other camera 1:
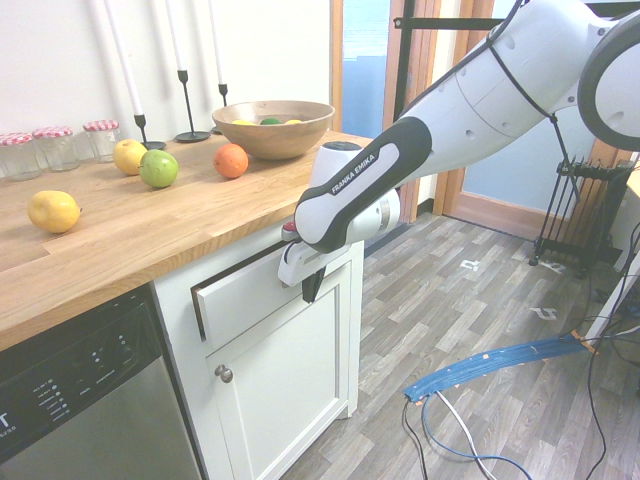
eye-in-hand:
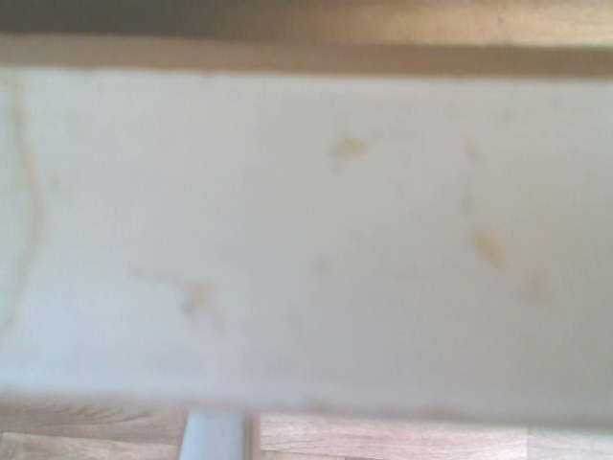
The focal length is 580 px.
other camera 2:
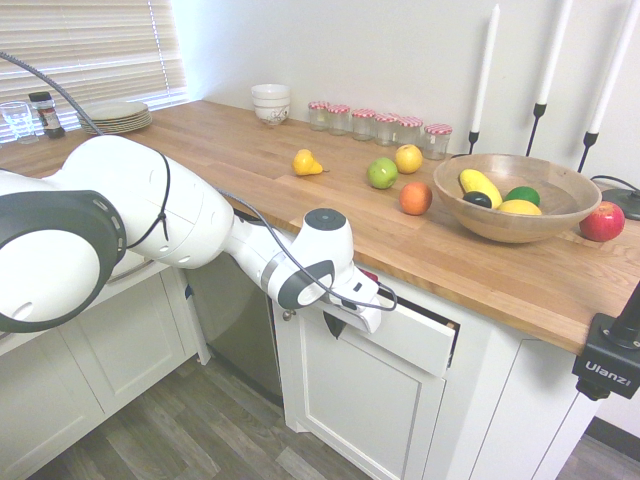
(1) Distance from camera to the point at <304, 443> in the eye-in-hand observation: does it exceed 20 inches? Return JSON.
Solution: {"result": true}
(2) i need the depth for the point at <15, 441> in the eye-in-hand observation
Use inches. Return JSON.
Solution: {"result_in": 33.1}
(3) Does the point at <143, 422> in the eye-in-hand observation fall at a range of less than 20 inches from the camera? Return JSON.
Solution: {"result": false}
